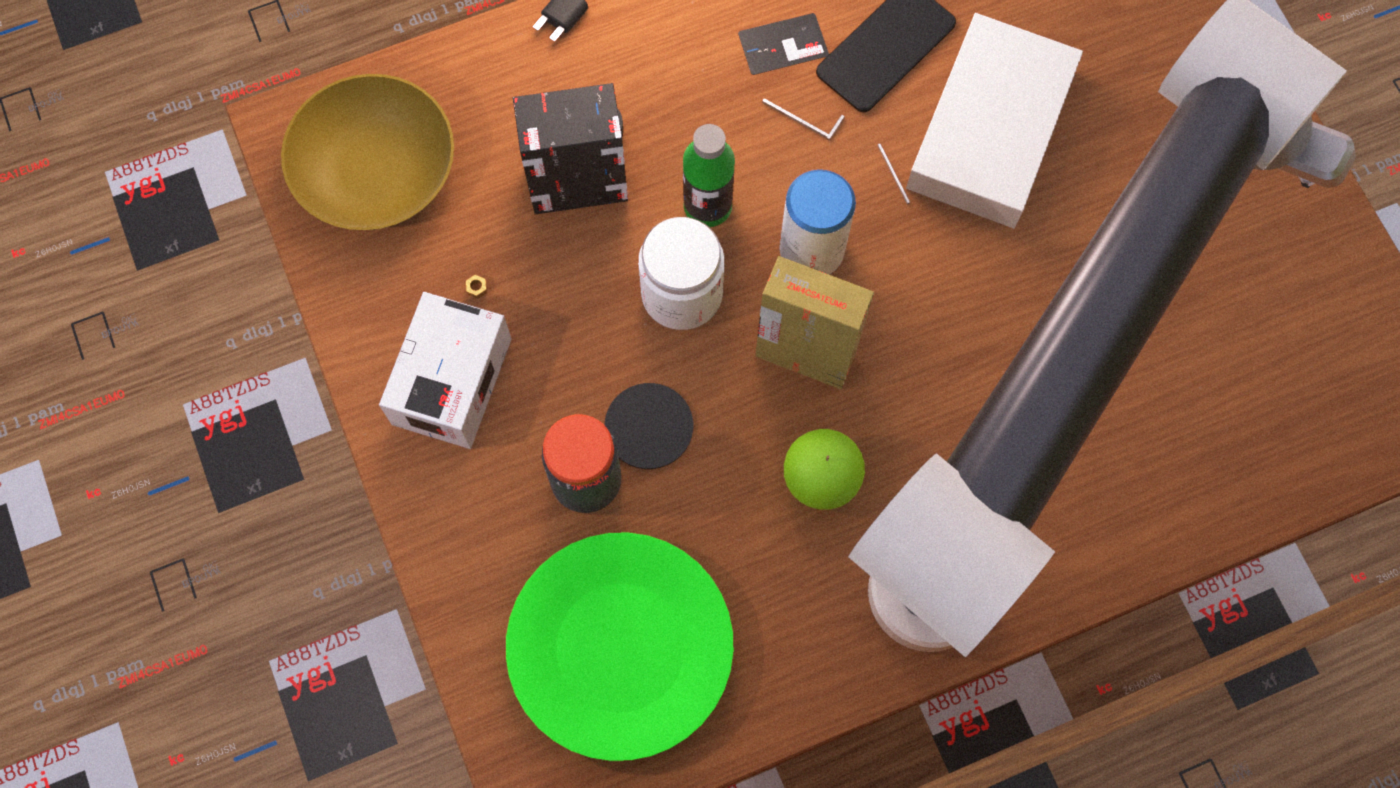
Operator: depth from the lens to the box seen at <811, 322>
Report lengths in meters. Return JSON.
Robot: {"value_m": 1.41}
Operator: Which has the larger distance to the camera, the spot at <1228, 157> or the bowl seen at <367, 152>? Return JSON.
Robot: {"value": "bowl seen at <367, 152>"}
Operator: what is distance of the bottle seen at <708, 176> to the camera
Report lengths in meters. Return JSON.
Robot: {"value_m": 1.49}
